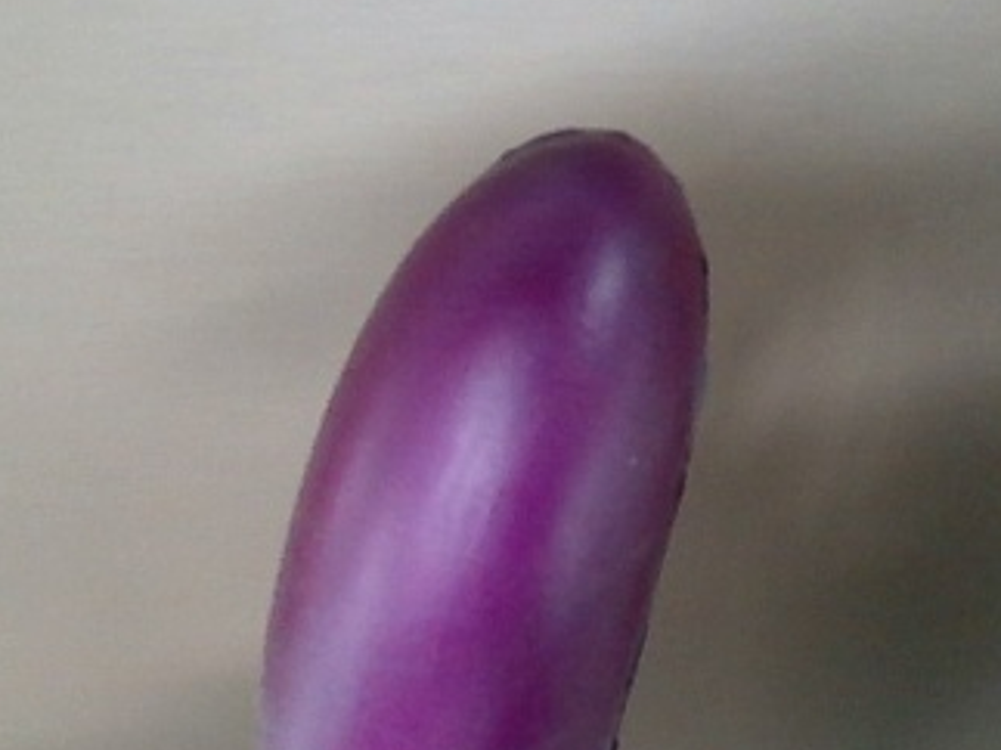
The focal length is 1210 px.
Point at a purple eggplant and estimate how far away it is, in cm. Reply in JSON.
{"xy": [500, 460], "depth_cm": 10.8}
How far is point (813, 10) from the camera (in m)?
0.170
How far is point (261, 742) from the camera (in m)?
0.129
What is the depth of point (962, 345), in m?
0.182
